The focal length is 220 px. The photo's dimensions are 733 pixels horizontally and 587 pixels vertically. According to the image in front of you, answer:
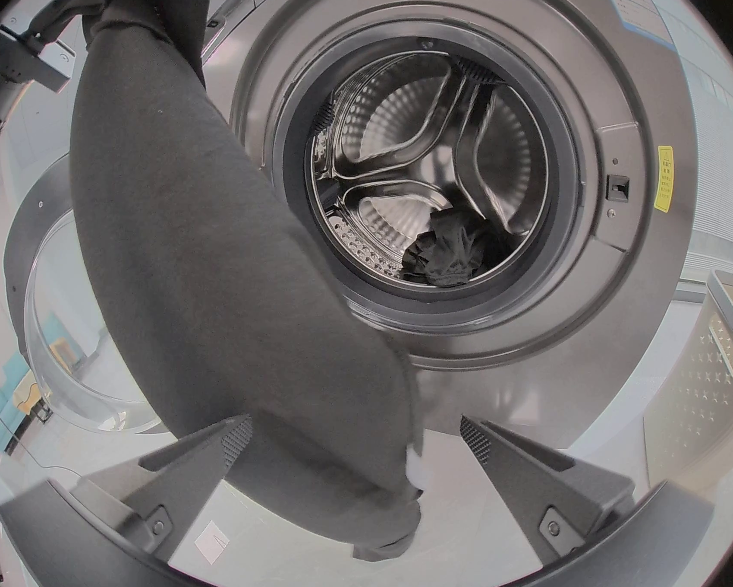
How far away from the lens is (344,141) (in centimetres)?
46.8

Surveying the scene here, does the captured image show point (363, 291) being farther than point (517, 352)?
Yes

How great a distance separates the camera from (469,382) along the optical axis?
0.293 m

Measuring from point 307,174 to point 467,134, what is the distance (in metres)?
0.305

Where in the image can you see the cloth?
(211, 276)

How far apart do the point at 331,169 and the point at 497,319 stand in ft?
1.622

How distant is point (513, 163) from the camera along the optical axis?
35.7 centimetres

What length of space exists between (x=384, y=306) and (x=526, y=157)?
40.1cm

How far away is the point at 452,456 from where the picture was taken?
0.372m

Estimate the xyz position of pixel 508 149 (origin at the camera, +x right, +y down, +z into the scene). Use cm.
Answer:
(27.5, -27.6, 34.6)

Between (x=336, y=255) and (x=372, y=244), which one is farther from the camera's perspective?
(x=372, y=244)

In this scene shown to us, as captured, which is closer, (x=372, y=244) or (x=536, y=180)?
(x=536, y=180)

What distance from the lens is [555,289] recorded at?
182 mm

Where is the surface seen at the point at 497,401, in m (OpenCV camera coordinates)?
(0.202, 0.161, 0.291)

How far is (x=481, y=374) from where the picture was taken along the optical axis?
0.275m

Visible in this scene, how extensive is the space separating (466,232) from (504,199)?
199 mm

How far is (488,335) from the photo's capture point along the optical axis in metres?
0.244

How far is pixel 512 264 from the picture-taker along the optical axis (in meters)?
0.245
